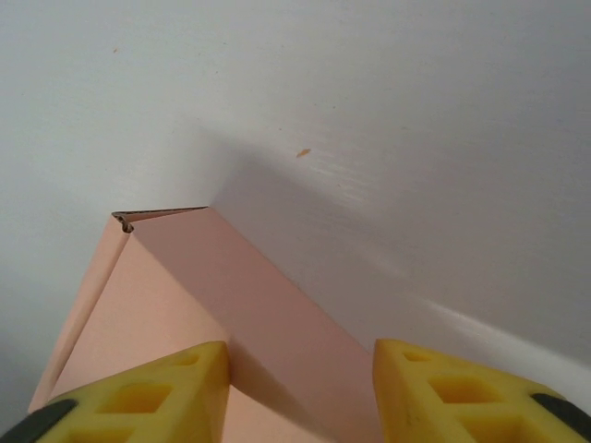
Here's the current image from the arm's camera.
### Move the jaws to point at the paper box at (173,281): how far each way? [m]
0.036 left; 0.013 up

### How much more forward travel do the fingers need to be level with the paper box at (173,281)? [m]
0.015

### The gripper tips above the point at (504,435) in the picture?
yes

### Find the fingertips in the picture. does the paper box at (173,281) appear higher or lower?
higher

